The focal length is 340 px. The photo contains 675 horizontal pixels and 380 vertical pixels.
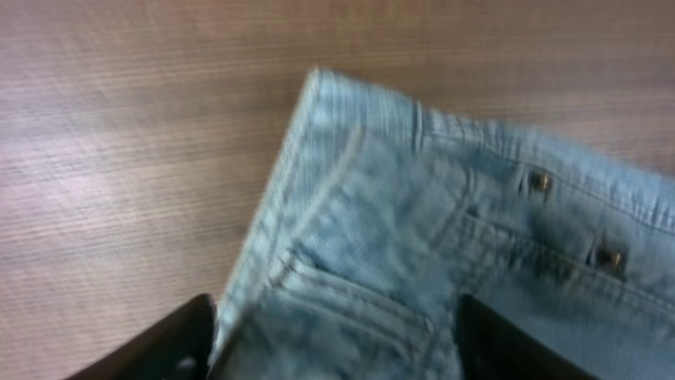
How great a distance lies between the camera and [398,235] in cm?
12.3

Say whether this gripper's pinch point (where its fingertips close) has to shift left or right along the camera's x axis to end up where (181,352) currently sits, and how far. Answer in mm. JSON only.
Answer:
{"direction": "left", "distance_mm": 31}

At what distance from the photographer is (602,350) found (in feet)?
0.46

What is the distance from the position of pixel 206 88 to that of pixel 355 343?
4.09 inches

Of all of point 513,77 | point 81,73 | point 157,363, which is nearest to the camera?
point 157,363

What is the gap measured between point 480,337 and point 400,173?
0.212ft

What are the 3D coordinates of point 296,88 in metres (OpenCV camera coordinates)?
(-0.015, -0.038, 0.125)

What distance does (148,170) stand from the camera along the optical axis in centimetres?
11.8

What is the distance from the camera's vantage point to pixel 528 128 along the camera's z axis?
5.56 inches

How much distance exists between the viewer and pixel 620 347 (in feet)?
0.46

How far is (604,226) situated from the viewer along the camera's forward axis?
14.0 cm

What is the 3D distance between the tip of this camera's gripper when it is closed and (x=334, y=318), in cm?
2.4

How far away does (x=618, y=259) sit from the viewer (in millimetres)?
141

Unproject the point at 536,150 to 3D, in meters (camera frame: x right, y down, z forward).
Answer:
(0.080, -0.016, 0.138)

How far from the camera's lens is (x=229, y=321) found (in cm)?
11.5

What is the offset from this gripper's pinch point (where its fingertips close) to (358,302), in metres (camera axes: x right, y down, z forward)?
(0.008, 0.005, 0.023)

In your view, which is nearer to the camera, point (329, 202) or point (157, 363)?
point (157, 363)

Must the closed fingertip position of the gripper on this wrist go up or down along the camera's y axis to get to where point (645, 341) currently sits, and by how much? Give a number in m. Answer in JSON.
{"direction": "down", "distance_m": 0.030}

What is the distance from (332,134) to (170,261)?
72mm

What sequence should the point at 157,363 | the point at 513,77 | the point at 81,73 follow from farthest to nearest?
the point at 513,77
the point at 81,73
the point at 157,363

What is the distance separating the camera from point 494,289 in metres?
0.13

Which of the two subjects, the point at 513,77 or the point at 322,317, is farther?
the point at 513,77

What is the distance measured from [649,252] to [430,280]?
9.9cm

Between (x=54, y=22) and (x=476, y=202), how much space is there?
0.16 metres

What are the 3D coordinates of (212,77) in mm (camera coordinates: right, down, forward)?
(-45, -40, 121)

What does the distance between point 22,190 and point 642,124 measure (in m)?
0.24
